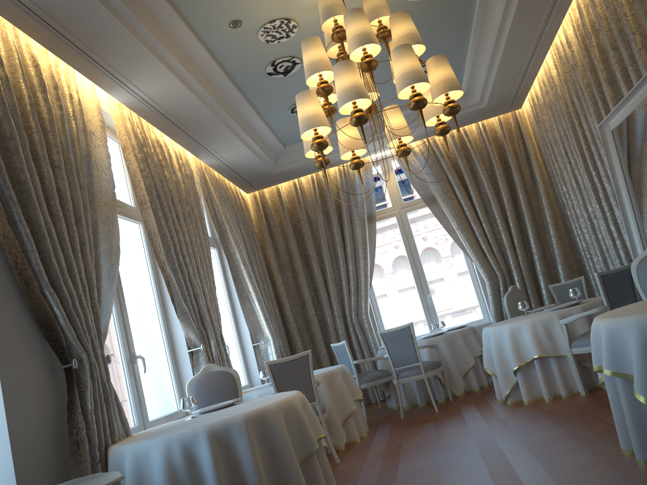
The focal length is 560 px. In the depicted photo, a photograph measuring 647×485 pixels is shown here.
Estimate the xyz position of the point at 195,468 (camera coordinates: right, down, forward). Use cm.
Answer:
(-79, 141, 348)

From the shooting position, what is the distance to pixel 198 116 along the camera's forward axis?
21.7 ft

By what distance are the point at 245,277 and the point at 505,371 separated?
156 inches

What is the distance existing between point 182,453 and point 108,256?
2100mm

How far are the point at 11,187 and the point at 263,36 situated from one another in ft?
9.99

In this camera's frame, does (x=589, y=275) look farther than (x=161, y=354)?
Yes

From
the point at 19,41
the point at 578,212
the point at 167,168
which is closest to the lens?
the point at 19,41

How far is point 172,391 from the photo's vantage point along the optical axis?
6067mm

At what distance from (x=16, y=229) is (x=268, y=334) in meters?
5.01

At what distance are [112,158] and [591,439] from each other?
5.71 meters

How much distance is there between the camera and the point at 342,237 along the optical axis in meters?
9.89

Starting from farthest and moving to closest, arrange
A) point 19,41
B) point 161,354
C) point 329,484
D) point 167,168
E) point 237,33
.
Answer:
point 167,168, point 161,354, point 237,33, point 19,41, point 329,484

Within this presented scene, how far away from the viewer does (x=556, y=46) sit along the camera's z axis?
290 inches

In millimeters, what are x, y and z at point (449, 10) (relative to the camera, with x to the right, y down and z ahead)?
(1411, -2599, 6272)

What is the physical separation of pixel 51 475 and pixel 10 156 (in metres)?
2.17

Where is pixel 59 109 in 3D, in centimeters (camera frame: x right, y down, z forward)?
(-225, -113, 477)

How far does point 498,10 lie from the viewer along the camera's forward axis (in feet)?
20.7

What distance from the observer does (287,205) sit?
10145 millimetres

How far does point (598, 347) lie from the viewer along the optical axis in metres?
3.52

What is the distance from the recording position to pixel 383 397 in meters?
9.14

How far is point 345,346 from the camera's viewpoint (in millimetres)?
7795

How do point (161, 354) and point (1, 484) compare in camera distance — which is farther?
point (161, 354)

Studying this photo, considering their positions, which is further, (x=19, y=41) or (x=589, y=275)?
(x=589, y=275)
